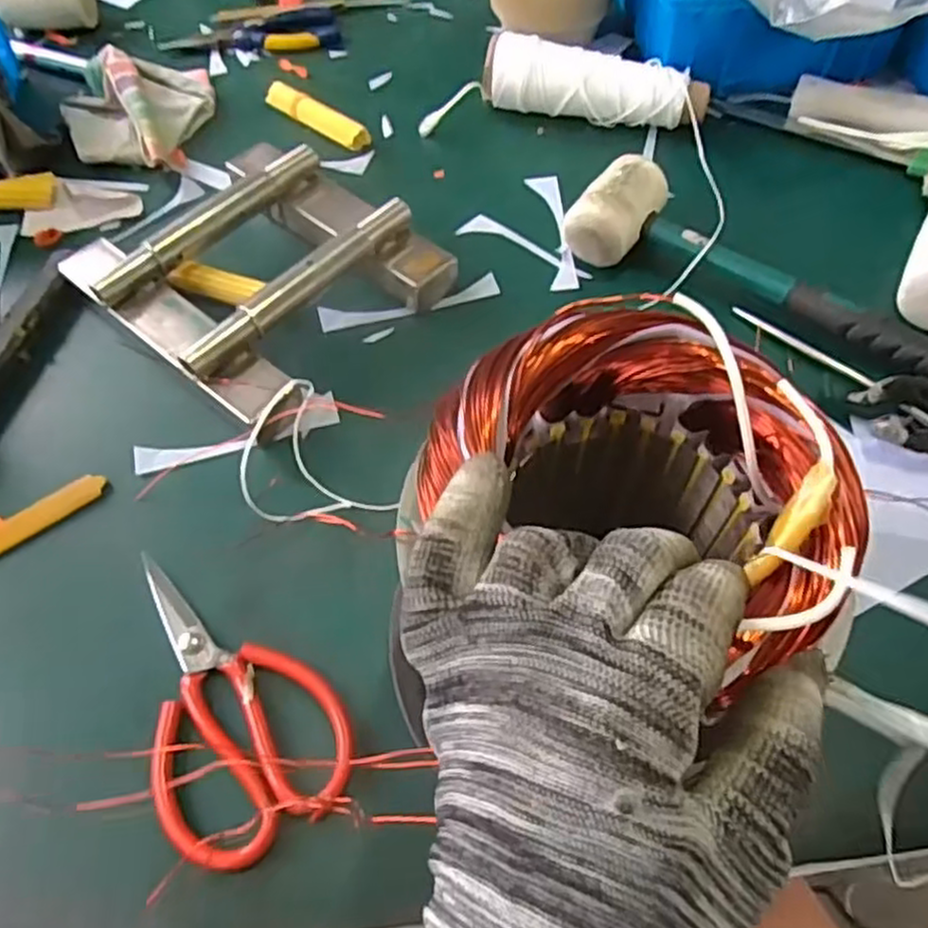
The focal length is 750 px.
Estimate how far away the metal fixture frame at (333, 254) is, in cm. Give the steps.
Endpoints: (60, 264), (456, 279)
Actual span ~ 26.2 cm
Apparent span = sqrt((456 - 60)**2 + (279 - 264)**2) = 396 px
Depth = focal length * actual span / apparent span = 750 * 26.2 / 396 = 49.6 cm
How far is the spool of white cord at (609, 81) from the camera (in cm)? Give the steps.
Endpoints: (483, 66), (706, 108)
Actual span ~ 17.7 cm
Apparent span = sqrt((706 - 483)**2 + (108 - 66)**2) = 227 px
Depth = focal length * actual span / apparent span = 750 * 17.7 / 227 = 58.5 cm
